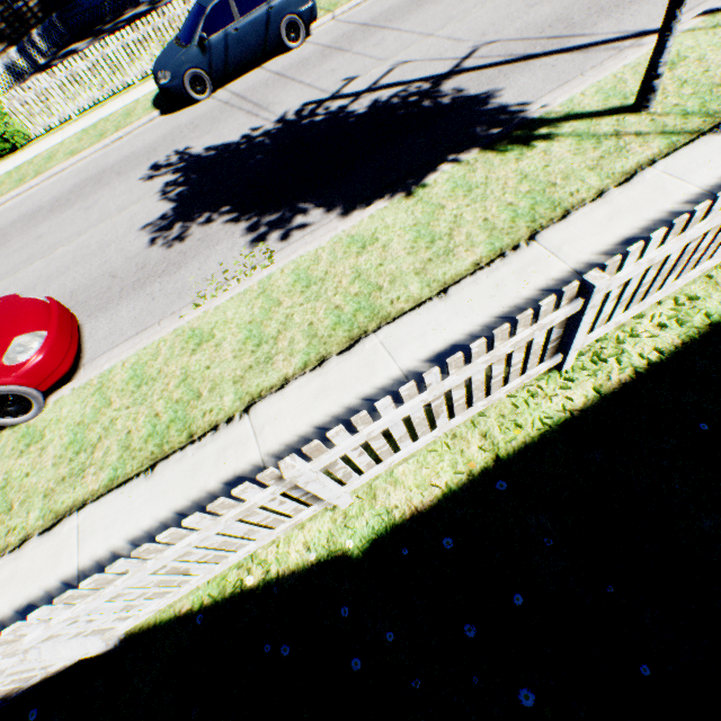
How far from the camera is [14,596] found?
151 inches

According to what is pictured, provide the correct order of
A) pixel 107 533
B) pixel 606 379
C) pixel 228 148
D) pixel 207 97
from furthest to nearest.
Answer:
pixel 207 97 → pixel 228 148 → pixel 107 533 → pixel 606 379

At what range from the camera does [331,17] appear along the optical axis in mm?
10695

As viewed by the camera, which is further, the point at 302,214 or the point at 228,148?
the point at 228,148

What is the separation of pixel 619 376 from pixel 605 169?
2970 mm

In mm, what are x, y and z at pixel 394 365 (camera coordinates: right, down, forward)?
(383, 56, 4016)

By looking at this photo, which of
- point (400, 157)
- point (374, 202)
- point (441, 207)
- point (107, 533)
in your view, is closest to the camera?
point (107, 533)

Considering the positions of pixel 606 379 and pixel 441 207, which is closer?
pixel 606 379

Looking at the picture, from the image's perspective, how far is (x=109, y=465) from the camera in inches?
172

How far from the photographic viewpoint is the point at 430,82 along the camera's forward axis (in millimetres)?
7203

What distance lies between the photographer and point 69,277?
715cm

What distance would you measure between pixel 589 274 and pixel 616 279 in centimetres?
33

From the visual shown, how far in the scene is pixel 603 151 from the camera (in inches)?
189

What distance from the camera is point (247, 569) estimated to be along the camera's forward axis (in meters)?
3.43

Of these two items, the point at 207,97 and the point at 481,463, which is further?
the point at 207,97

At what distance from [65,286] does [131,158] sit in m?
4.60

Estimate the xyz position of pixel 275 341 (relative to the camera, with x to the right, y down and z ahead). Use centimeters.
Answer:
(-110, -24, 467)

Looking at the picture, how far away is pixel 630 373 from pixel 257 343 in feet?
13.6

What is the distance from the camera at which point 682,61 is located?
17.4 feet

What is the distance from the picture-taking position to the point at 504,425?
3.47m

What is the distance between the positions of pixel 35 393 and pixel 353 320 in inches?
178

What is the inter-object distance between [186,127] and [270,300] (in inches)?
301

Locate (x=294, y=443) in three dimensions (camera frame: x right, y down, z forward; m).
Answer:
(-0.71, 0.89, 3.86)
